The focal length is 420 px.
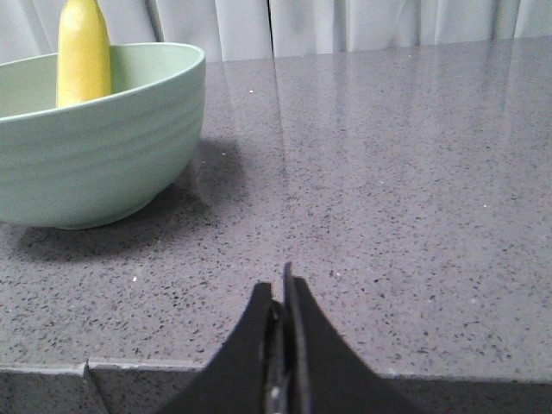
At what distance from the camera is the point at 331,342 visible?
0.081m

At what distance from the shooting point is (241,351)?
0.079m

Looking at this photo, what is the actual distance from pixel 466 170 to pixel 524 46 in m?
0.440

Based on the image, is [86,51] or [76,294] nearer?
[76,294]

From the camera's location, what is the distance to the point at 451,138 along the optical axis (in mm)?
371

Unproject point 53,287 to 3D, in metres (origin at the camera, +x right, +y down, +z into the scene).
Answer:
(-0.125, 0.052, 0.244)

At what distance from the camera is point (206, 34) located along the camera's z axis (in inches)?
29.19

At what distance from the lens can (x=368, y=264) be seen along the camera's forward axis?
0.235 meters

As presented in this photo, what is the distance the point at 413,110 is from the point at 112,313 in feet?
1.148

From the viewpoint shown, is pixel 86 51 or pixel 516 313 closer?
pixel 516 313

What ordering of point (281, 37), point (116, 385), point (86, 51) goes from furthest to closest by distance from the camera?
point (281, 37)
point (86, 51)
point (116, 385)

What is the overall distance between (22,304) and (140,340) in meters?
0.081

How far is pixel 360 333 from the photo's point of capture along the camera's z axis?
195 millimetres

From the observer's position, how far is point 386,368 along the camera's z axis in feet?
0.585

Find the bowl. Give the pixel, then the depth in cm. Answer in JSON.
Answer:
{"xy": [96, 147], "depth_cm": 22.7}

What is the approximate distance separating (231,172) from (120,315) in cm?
16.2

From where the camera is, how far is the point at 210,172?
359 millimetres

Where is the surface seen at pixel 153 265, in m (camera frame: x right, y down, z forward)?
(-0.072, 0.041, 0.254)
